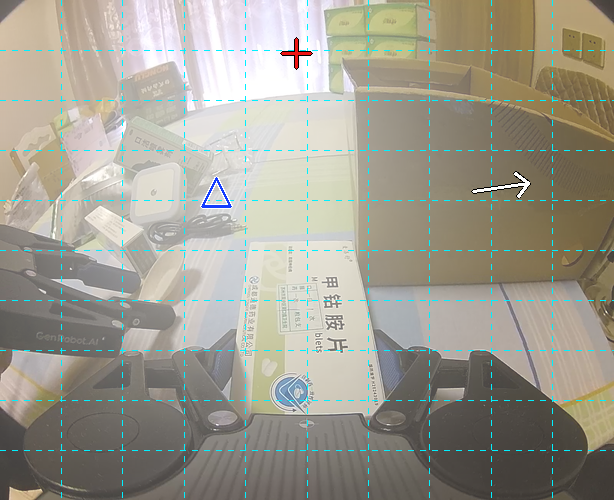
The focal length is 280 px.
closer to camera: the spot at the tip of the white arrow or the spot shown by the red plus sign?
the spot at the tip of the white arrow
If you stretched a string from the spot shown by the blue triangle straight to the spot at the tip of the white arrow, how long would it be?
31.6 cm
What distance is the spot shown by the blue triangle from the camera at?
33.0 cm
